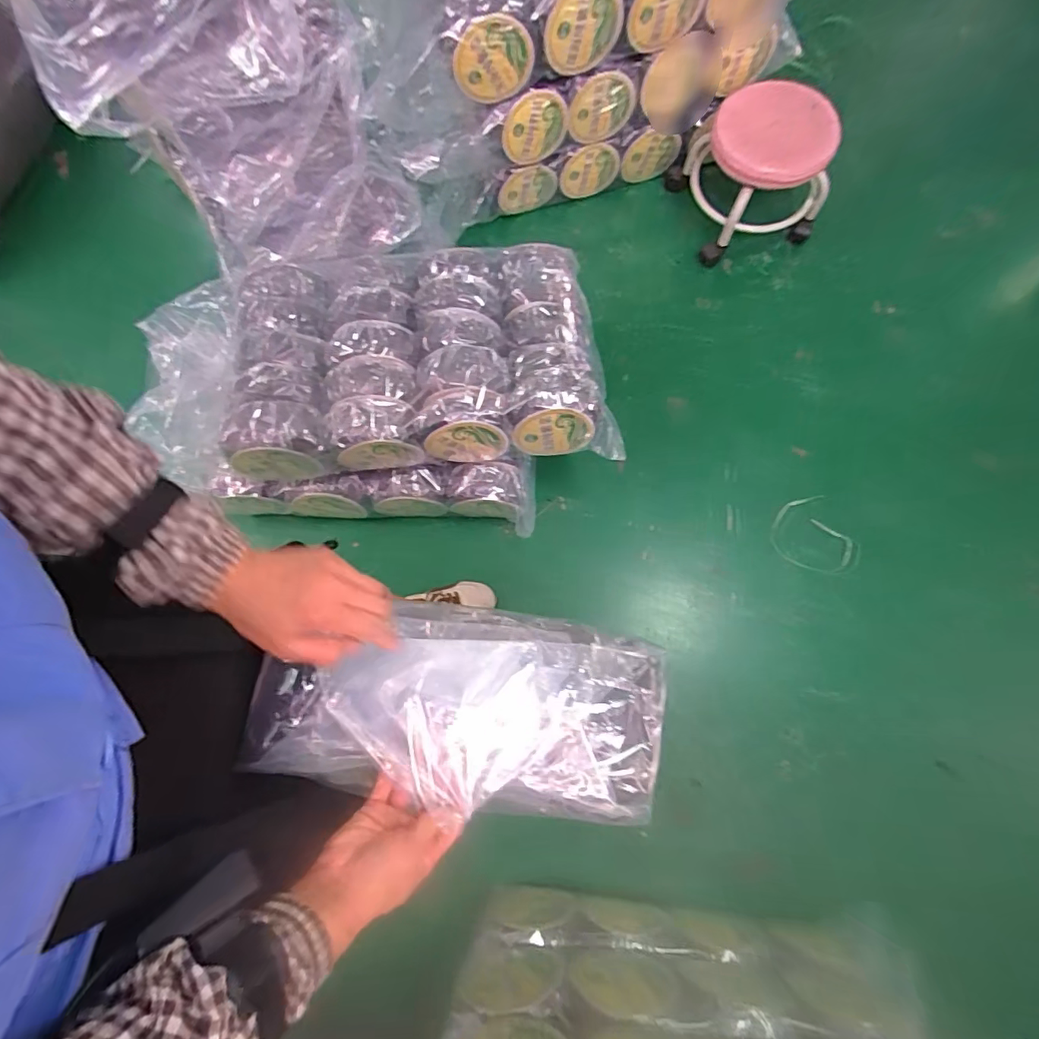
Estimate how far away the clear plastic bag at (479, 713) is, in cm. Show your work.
Edges: (257, 680), (661, 745)
Physical span ≈ 38.3 cm
Span in the image = √((661 − 257)² + (745 − 680)²) = 409 px
Focal length ≈ 510 px
Distance from the camera = focal length × physical span / span in the image = 510 × 38.3 / 409 = 47.8 cm
